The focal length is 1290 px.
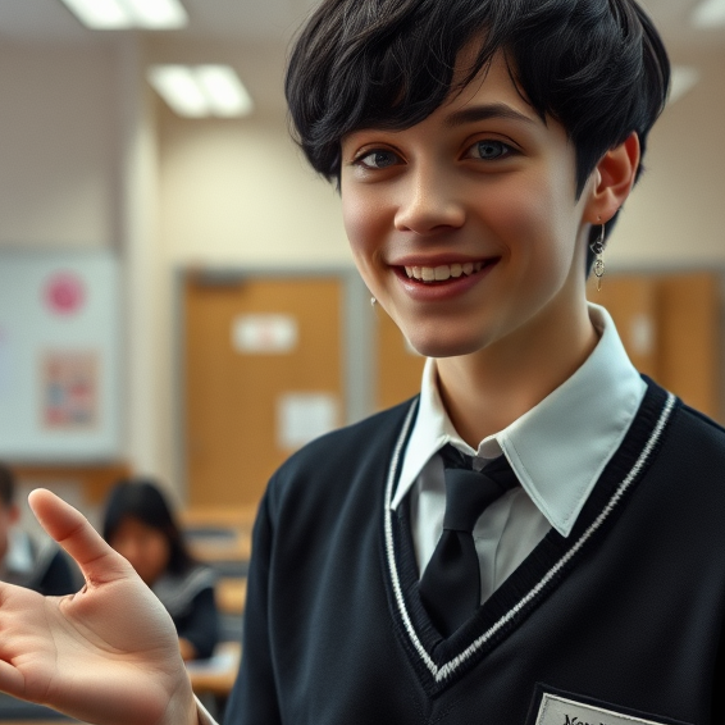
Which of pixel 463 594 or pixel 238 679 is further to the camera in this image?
pixel 238 679

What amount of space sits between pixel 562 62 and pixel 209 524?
5.76 metres

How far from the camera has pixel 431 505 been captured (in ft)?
3.36

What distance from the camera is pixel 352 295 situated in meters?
7.33

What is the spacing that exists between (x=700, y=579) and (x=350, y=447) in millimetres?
365

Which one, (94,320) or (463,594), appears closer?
(463,594)

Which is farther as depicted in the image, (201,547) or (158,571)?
(201,547)

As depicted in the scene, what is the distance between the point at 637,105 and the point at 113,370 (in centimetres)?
620

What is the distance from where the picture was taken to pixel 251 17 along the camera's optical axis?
248 inches

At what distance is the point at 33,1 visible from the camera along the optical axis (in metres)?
6.11

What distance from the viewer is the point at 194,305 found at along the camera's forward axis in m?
7.41

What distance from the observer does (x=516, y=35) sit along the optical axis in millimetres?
876

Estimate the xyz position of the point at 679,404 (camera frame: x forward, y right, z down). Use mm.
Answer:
(1003, 250, 33)

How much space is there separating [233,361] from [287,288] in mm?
516

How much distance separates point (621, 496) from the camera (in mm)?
933

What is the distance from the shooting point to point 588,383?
98 cm

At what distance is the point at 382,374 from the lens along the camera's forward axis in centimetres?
738

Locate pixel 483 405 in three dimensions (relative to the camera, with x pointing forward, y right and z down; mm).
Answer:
(999, 94, 33)

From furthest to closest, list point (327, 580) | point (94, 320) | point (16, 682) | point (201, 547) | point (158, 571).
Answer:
1. point (94, 320)
2. point (201, 547)
3. point (158, 571)
4. point (327, 580)
5. point (16, 682)

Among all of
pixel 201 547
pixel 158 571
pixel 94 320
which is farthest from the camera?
pixel 94 320

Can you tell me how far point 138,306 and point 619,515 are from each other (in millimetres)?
6135

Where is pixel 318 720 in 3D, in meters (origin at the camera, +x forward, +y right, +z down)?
(0.98, -0.03, 0.27)

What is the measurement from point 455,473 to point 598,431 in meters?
0.11
